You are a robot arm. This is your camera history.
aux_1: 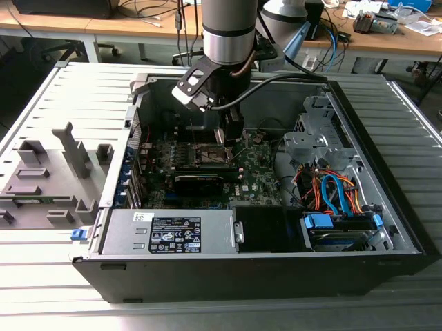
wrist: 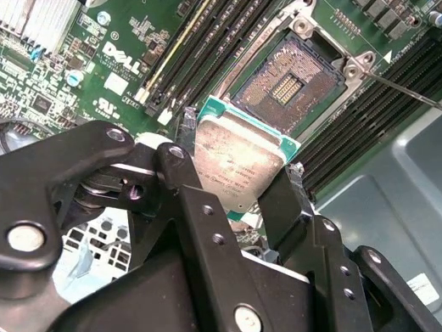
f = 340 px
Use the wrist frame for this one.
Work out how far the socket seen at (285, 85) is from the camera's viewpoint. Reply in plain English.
Estimated at 22.8 cm.

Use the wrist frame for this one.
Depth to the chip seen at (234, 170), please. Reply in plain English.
I'd estimate 14.7 cm.

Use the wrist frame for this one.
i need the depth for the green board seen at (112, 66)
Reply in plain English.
About 22.1 cm.

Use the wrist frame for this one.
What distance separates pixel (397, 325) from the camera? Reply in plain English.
Pixel (397, 325) sits about 10.1 cm away.

